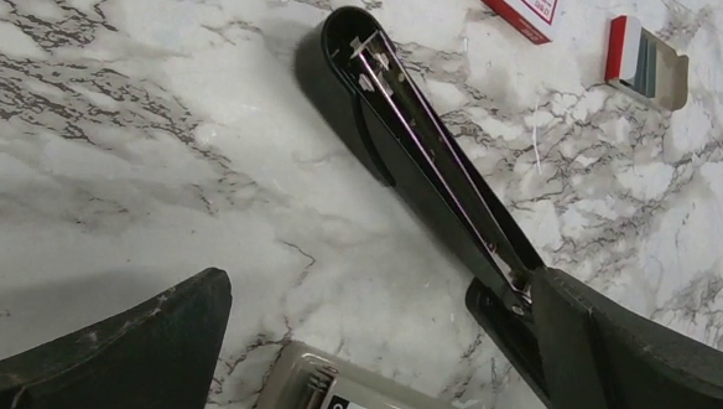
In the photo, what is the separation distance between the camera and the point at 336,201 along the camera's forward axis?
205 mm

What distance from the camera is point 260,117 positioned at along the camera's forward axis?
0.613ft

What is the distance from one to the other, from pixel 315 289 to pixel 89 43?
106 millimetres

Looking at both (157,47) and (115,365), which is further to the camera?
(157,47)

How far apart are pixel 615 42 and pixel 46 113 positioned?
0.288 meters

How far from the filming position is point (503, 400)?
267mm

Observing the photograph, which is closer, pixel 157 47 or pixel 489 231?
pixel 157 47

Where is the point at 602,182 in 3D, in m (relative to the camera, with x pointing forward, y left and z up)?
(0.311, -0.145, 0.013)

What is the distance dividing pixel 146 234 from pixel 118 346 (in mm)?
80

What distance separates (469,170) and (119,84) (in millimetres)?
120

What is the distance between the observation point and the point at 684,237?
37.8 cm

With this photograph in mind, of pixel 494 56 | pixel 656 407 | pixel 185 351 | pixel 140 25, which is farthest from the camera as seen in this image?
pixel 494 56

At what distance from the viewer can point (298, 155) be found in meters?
0.195

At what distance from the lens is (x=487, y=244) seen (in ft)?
0.696

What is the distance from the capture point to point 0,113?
0.481 ft

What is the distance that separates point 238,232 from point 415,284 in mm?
83

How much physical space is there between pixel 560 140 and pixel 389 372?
15.6 centimetres

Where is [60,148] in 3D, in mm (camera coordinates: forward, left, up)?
(154, 82, 15)

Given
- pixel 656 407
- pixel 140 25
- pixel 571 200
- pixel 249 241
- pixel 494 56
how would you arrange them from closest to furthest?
pixel 656 407 < pixel 140 25 < pixel 249 241 < pixel 494 56 < pixel 571 200

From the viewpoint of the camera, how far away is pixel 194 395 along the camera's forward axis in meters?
0.126

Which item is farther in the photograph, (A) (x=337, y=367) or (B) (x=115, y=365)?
(A) (x=337, y=367)

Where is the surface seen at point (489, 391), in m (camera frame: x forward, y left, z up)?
(0.261, -0.064, -0.093)

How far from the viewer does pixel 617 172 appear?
12.56 inches
